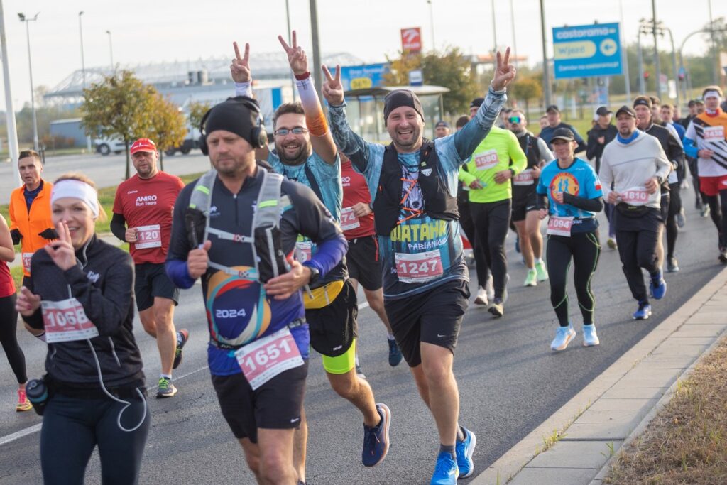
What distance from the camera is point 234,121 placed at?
169 inches

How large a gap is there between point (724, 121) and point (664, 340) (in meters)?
6.29

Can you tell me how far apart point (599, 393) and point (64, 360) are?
4012mm

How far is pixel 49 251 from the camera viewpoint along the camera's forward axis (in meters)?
4.20

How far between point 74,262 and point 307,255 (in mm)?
2437

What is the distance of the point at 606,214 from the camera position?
1639 cm

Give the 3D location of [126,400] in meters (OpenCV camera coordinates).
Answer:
(-0.98, 0.65, 4.25)

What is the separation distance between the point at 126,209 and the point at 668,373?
179 inches

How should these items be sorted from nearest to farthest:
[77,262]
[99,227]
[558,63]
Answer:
[77,262] < [99,227] < [558,63]

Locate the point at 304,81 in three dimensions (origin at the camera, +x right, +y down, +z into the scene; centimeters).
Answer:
(-30, -83, 532)

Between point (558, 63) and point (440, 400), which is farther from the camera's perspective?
point (558, 63)

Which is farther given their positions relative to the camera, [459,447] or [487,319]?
[487,319]

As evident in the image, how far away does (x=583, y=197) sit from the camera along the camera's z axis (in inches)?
359

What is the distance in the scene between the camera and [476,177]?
11.4 m

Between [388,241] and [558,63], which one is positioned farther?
[558,63]

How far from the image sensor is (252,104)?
452 cm

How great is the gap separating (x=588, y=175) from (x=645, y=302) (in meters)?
1.82

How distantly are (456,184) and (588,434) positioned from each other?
5.42 feet

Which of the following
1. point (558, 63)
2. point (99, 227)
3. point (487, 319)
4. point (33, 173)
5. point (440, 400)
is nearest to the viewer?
point (440, 400)

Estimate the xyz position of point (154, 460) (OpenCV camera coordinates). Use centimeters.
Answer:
(-131, 137, 646)

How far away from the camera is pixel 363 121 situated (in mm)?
39562

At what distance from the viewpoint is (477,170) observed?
11.4m

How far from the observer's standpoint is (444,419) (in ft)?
18.1
